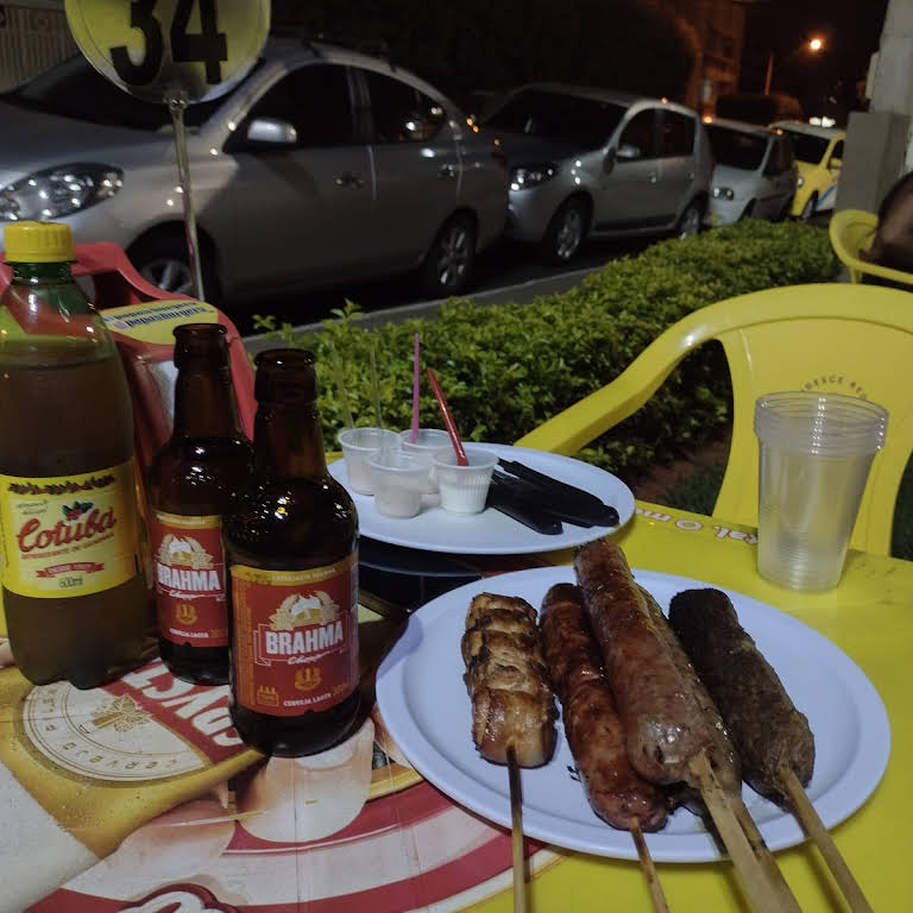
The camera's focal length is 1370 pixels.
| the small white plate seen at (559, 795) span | 23 centimeters |
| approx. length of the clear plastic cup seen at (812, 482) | 11 centimeters |
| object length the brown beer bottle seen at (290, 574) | 18 centimeters |
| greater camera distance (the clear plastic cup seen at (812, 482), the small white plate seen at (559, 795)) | The clear plastic cup |
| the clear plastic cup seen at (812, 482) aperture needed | 6 centimeters |
